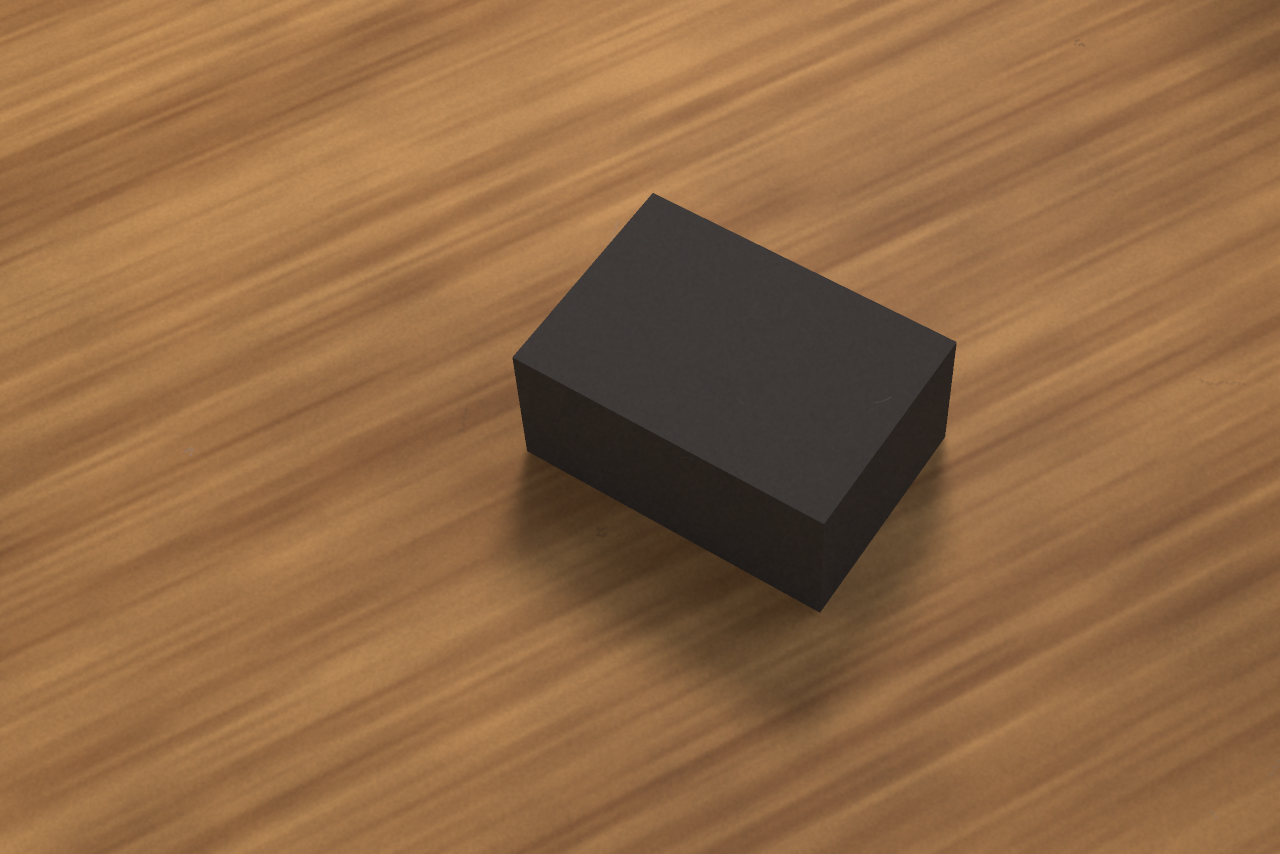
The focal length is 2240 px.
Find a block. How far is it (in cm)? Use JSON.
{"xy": [735, 398], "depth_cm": 38.6}
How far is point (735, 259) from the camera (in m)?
0.403
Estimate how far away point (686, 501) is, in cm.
39.5
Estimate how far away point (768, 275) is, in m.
0.401
